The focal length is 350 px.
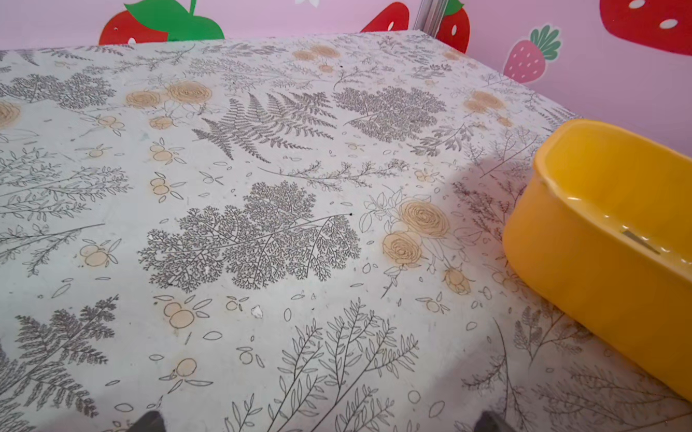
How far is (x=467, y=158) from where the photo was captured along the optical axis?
13.72 inches

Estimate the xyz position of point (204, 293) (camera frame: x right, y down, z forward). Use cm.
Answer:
(-7.5, 3.9, 17.8)

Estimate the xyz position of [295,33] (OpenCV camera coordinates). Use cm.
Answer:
(-7.9, -25.8, 53.3)

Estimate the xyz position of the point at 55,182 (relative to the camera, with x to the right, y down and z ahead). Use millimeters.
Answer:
(-184, -20, 208)

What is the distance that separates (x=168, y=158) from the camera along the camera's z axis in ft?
0.816

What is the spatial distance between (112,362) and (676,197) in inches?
15.35

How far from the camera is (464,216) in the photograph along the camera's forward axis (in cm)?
28.0

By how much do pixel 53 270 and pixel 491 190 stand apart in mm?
317

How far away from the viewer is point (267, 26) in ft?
1.636

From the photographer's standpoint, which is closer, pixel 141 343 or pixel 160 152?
pixel 141 343

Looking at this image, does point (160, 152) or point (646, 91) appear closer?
point (160, 152)

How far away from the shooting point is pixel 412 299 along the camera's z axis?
208 mm

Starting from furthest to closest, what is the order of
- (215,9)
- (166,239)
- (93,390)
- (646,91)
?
1. (646,91)
2. (215,9)
3. (166,239)
4. (93,390)

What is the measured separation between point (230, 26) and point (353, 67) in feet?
0.574

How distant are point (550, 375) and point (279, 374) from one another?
148 mm

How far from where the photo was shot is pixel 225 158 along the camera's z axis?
26.3 centimetres

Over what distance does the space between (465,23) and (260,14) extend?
0.382 m

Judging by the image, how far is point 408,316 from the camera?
19.9 centimetres

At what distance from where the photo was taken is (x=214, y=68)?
36.8 centimetres

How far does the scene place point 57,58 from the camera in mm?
314

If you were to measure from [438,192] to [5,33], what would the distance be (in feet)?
1.427

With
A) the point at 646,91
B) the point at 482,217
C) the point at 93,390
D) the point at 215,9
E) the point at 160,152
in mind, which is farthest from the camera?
the point at 646,91

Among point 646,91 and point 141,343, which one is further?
point 646,91
